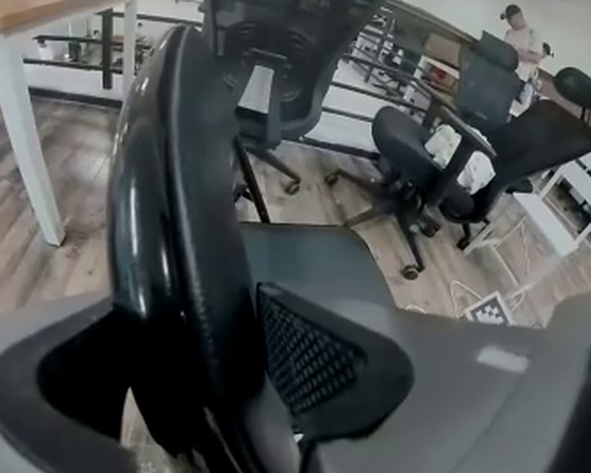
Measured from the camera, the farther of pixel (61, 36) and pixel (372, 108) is pixel (372, 108).
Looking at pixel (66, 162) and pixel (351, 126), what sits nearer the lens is pixel (66, 162).
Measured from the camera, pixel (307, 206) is 52.7 in away.
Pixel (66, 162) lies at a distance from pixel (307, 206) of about 46.6 in.
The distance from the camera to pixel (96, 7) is 17.4 in.
